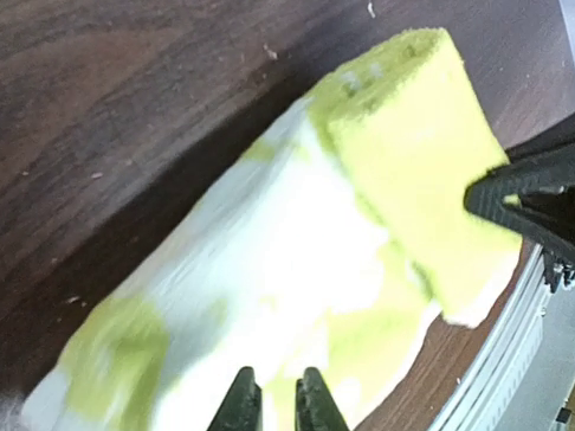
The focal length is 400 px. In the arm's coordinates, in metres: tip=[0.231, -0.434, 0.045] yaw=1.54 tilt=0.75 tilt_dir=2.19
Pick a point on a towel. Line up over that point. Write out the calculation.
Towel: pixel (321, 257)
Going straight down, the gripper lands at: (211, 337)
Gap right in the picture ≈ 0.030 m
Gap up in the picture ≈ 0.027 m
Picture right, in the arm's axes = (cos(yaw), sin(yaw)) = (cos(1.54), sin(1.54)) = (0.031, 1.000)
Picture up, in the arm's axes = (-sin(yaw), cos(yaw)) = (-1.000, 0.031)
Move = gap right × picture right + gap up × picture up = 0.030 × (0.031, 1.000) + 0.027 × (-1.000, 0.031) = (-0.026, 0.031) m
Target = tip + move = (0.231, -0.434) + (-0.026, 0.031) = (0.205, -0.403) m
Length of the move = √((-0.026)² + 0.031²) = 0.040 m
Lined up before the move (within 0.02 m)? 0.040 ≥ 0.02, so no
